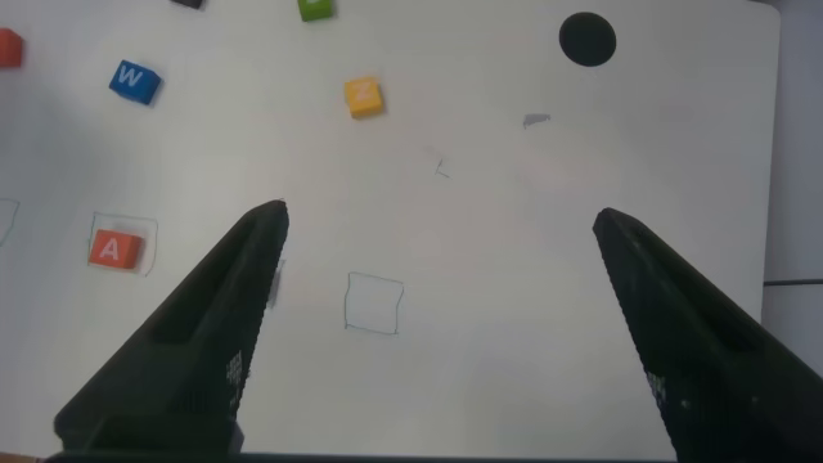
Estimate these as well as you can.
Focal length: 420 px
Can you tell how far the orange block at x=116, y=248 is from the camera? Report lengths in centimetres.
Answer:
Roughly 35.1 cm.
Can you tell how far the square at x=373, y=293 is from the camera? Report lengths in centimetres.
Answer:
Roughly 37.3 cm.
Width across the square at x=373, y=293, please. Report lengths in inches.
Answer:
Somewhere near 1.9 in.
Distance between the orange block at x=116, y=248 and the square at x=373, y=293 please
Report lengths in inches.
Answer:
Looks like 8.7 in.
